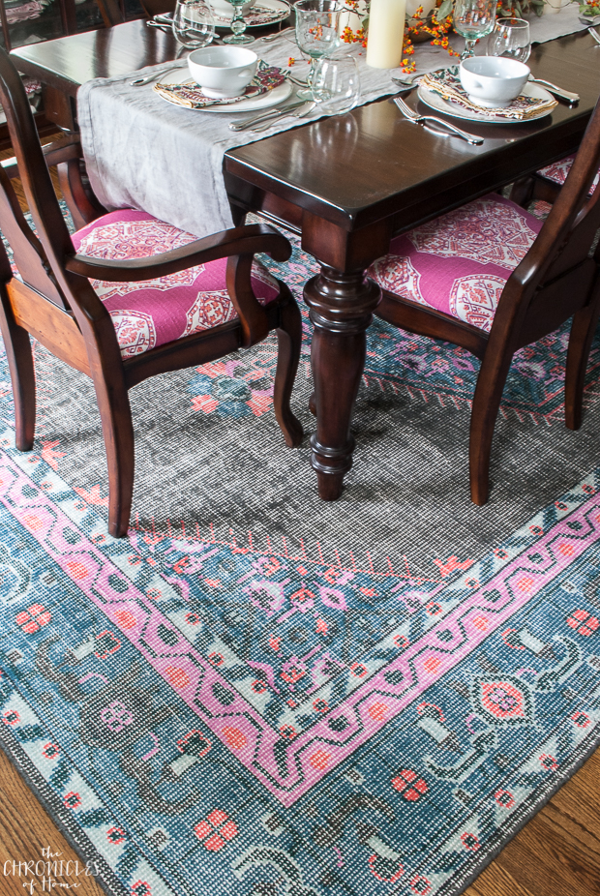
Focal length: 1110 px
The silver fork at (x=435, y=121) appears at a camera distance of 88 inches.
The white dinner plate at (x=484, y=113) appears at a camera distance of 88 inches.
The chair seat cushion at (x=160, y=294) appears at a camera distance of 87 inches.
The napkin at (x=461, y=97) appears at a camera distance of 90 inches.
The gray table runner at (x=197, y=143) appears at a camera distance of 86 inches.
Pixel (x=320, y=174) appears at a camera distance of 80 inches.
